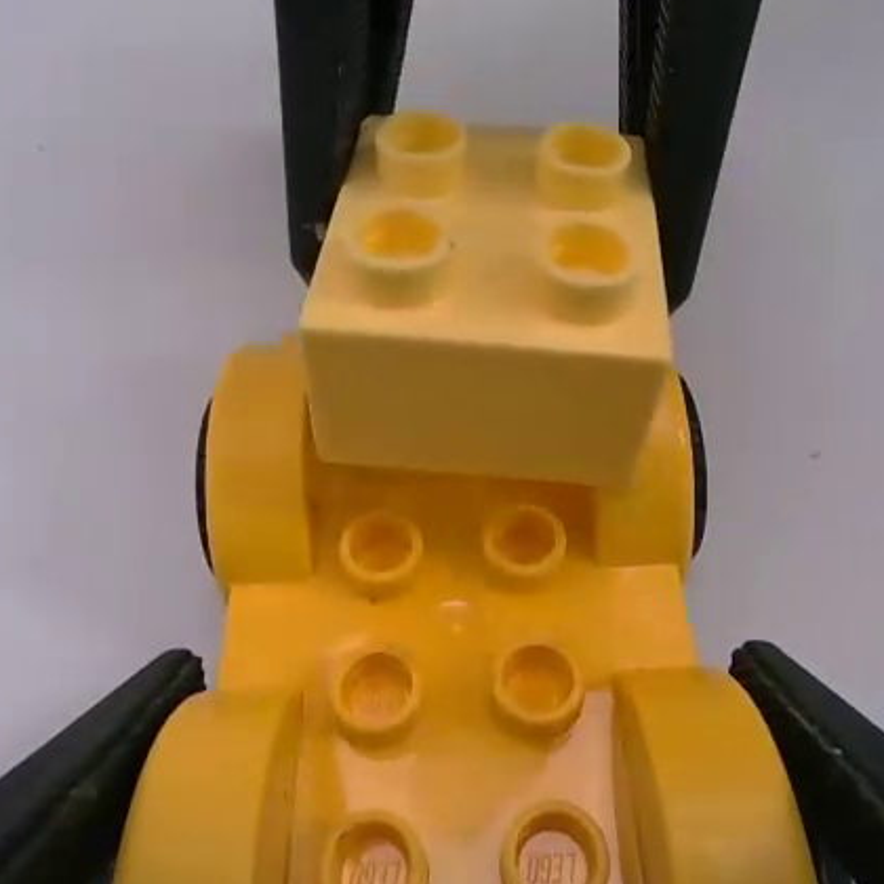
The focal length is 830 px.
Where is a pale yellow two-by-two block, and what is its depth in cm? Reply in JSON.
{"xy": [487, 377], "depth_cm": 7.5}
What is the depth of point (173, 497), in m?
0.127
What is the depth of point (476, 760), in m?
0.083
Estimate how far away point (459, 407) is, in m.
0.078
